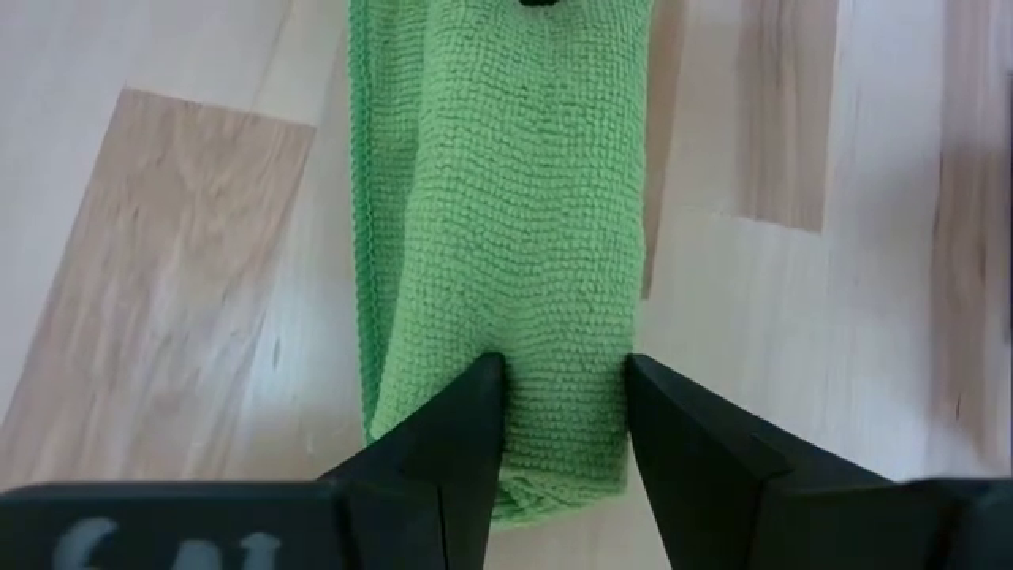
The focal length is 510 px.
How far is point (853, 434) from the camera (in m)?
0.122
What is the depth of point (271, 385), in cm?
11.1
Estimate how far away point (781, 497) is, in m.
0.054
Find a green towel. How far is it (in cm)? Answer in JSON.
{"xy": [500, 84], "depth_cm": 10.4}
